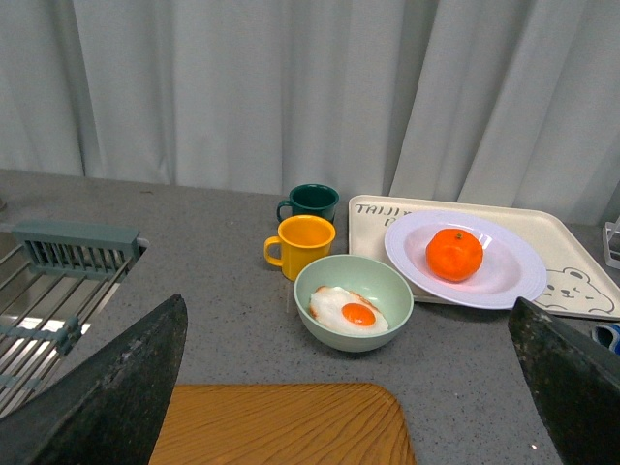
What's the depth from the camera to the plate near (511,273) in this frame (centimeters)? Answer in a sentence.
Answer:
The distance between the lens and the plate near (511,273) is 56.4 centimeters.
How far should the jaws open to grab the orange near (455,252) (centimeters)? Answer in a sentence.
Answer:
The span of the orange near (455,252) from edge to edge is 7.2 centimeters.
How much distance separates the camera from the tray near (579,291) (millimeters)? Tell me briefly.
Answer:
The depth of the tray near (579,291) is 557 millimeters.
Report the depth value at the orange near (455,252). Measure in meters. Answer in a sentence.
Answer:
The orange near (455,252) appears at a camera distance of 0.519 meters.
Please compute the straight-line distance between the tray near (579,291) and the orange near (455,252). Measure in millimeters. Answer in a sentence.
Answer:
The real-world distance between the tray near (579,291) and the orange near (455,252) is approximately 208 millimeters.
